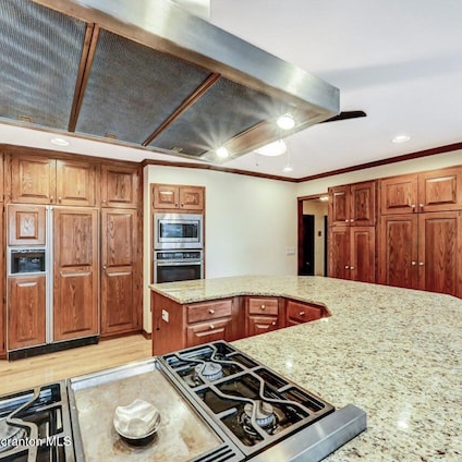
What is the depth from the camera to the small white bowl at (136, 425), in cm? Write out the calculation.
Edges: (112, 422), (160, 422)
Real span parallel to the image plane ≈ 10.7 cm
Span in the image = 160 - 112 = 48 px
Focal length ≈ 290 px
Distance = focal length × real span / span in the image = 290 × 10.7 / 48 = 64.6 cm
